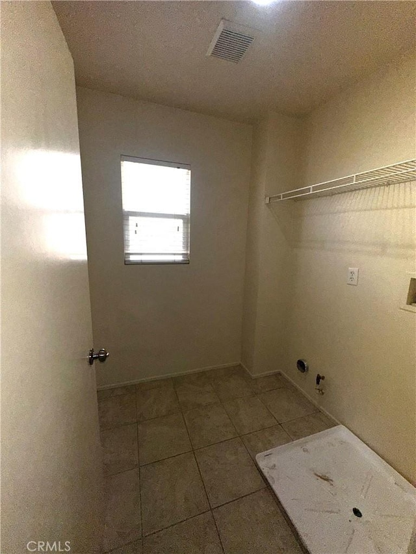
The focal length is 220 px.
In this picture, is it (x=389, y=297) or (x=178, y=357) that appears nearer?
(x=389, y=297)

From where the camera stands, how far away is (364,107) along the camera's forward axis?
1487mm

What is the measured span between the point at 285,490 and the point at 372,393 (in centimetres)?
83

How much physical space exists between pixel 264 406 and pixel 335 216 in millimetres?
1700

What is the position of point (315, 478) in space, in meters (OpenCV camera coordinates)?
(0.64, 1.19, 1.31)

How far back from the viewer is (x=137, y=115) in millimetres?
1840

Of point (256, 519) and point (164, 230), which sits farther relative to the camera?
point (164, 230)

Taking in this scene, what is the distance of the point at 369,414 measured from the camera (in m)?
1.52

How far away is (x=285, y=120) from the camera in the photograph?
1995 millimetres

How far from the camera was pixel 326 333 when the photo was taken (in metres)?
1.83

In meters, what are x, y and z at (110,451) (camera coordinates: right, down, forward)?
(-0.66, 1.19, 1.52)

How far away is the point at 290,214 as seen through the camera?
7.13ft

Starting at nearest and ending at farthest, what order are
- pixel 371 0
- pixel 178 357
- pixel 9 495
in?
pixel 9 495
pixel 371 0
pixel 178 357

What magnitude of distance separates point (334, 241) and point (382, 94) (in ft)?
3.08

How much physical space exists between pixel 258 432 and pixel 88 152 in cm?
254

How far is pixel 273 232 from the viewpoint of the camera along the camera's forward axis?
2139 mm

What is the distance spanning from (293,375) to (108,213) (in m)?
2.33

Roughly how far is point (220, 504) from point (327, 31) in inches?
103

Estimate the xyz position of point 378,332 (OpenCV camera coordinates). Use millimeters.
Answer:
(1110, 360, 1442)

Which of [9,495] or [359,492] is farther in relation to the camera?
[359,492]

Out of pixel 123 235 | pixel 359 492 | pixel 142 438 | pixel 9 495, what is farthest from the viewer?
pixel 123 235

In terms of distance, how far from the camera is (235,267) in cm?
239

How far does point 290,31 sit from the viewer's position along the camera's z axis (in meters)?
1.18
